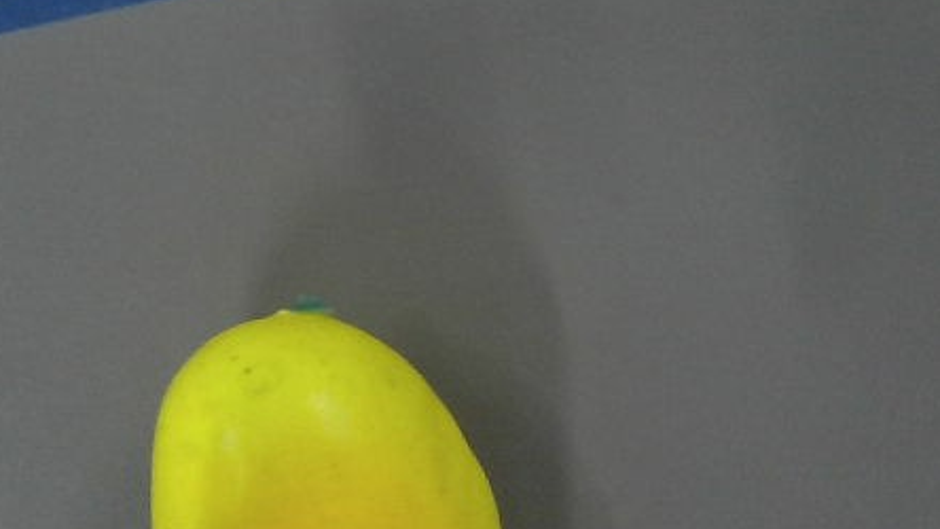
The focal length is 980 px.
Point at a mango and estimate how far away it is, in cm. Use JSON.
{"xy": [327, 517], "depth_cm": 16.9}
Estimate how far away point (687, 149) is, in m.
0.230
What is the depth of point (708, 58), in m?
0.230
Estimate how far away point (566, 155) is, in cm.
22.8
